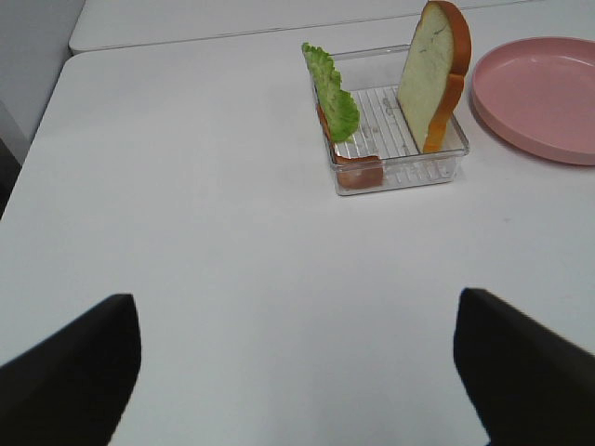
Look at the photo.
fingertip advance needed to reach the tray seen at (x=376, y=166) ... 0.31 m.
left/right shift for the tray seen at (x=376, y=166) ... 0.08 m to the right.
